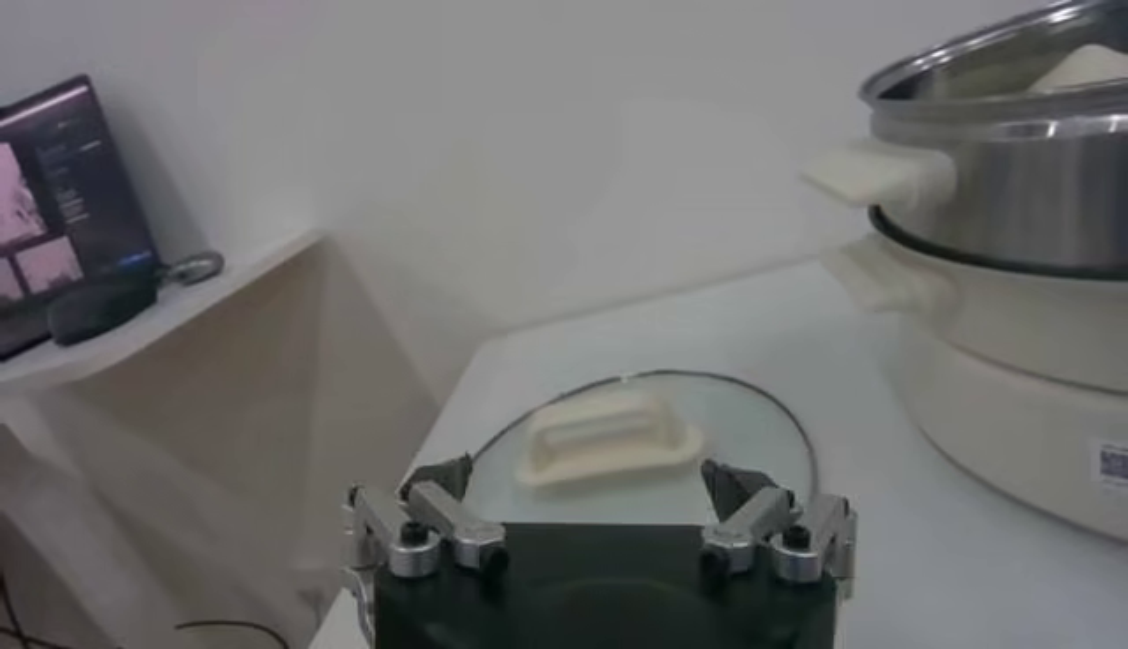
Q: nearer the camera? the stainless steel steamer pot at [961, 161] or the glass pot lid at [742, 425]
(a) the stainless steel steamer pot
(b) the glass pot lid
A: a
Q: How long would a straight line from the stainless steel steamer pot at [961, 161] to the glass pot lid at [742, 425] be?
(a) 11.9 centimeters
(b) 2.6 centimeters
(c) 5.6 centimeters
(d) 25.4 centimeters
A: d
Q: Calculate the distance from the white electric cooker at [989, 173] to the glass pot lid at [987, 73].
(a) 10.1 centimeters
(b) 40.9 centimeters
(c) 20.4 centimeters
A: c
